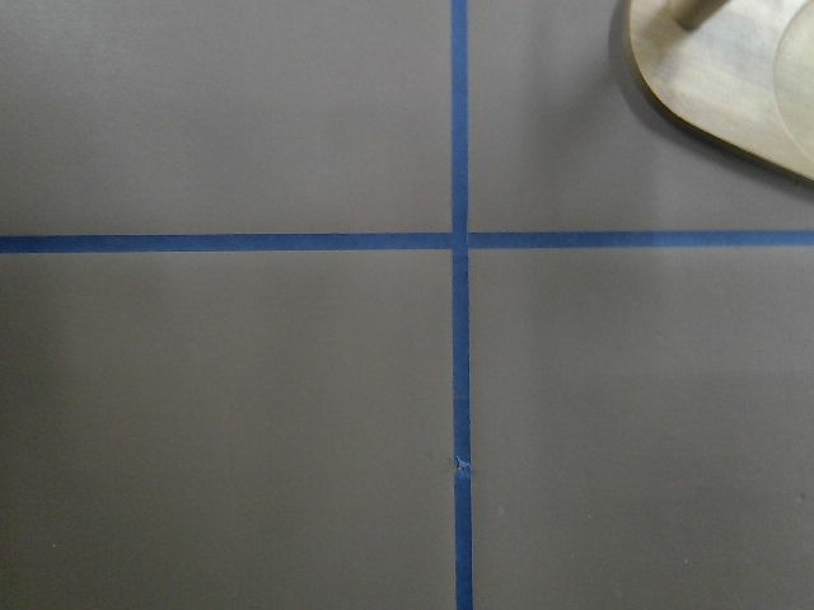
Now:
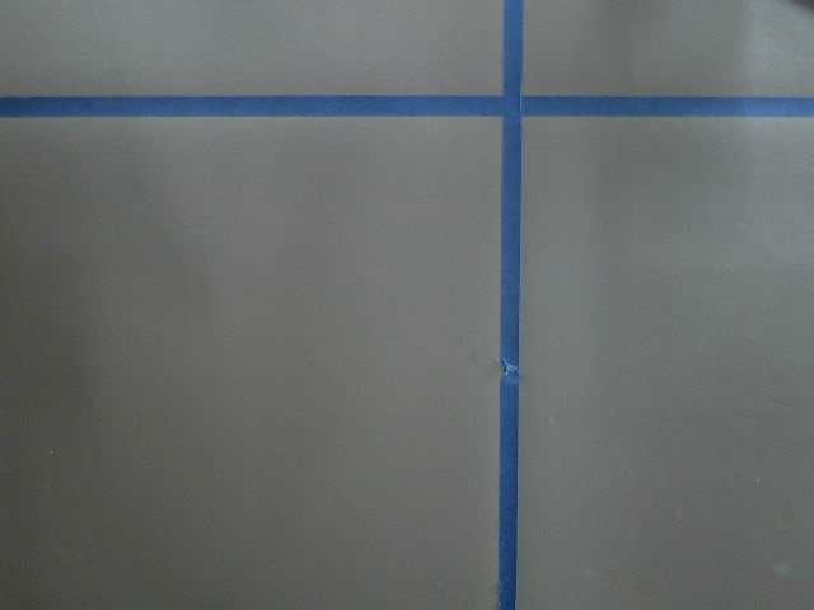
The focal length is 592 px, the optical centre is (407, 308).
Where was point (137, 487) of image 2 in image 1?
[132, 576]
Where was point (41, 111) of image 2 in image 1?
[58, 247]
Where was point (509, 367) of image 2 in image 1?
[462, 464]
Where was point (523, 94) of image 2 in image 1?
[469, 231]
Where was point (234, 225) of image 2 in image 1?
[222, 343]
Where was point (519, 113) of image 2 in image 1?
[466, 247]
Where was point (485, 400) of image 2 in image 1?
[441, 494]
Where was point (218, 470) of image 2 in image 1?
[204, 560]
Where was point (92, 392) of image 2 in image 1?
[94, 490]
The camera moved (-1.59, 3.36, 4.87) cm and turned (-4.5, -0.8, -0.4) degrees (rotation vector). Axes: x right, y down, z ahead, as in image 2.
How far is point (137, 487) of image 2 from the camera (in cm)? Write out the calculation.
Same point in image 1: (132, 576)
Lens distortion: small
Without the rotation = (132, 576) rotated by (4.5, 0.8, 0.4) degrees = (149, 519)
Shift in y = 519 - 487 = 32 px
Pixels from centre = 519 - 308 = 211 px
Depth = (focal length × move down - pixels from centre × move ahead) / shift = (592 × 3.36 - 211 × 4.87) / 32 = (1989.12 - 1027.57) / 32 = 961.55 / 32 = 30.0 cm
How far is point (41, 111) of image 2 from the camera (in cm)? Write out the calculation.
Same point in image 1: (58, 247)
Lens distortion: small
Without the rotation = (58, 247) rotated by (4.5, 0.8, 0.4) degrees = (66, 198)
Shift in y = 198 - 111 = 87 px
Pixels from centre = 198 - 308 = -110 px
Depth = (focal length × move down - pixels from centre × move ahead) / shift = (592 × 3.36 - (-110) × 4.87) / 87 = (1989.12 - (-535.7)) / 87 = 2524.82 / 87 = 29.0 cm
